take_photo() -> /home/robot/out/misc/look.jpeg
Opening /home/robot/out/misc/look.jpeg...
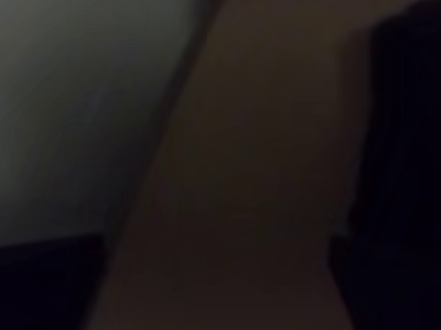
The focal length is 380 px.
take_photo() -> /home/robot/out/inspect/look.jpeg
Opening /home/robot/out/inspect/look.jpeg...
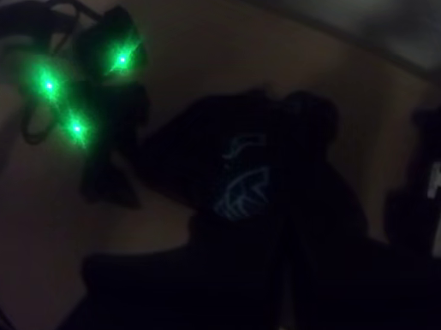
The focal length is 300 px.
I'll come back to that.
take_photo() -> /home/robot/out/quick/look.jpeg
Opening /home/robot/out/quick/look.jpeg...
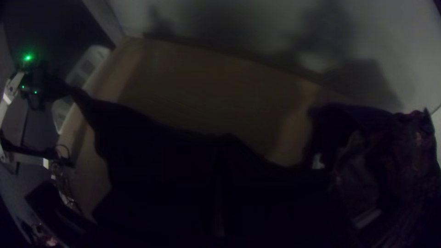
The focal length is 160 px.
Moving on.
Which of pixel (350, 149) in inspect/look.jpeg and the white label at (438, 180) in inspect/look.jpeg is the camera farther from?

Pixel (350, 149) in inspect/look.jpeg

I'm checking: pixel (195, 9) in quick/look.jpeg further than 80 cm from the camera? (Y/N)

N

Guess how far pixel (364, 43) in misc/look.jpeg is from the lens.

Approx. 40.8 cm

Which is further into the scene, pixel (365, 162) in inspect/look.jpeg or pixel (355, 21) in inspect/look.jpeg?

Pixel (355, 21) in inspect/look.jpeg

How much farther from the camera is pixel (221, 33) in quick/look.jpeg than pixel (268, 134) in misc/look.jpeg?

13.8 cm

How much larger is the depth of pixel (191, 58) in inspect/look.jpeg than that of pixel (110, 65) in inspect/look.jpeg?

Approx. 21.4 cm

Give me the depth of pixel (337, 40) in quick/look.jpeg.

Approx. 33.0 cm

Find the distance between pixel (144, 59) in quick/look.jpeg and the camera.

Approx. 55.0 cm

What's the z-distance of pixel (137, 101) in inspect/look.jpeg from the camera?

Approx. 31.7 cm

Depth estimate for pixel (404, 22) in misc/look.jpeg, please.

Approx. 35.7 cm

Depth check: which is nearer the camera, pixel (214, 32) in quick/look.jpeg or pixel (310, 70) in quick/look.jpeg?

Pixel (310, 70) in quick/look.jpeg

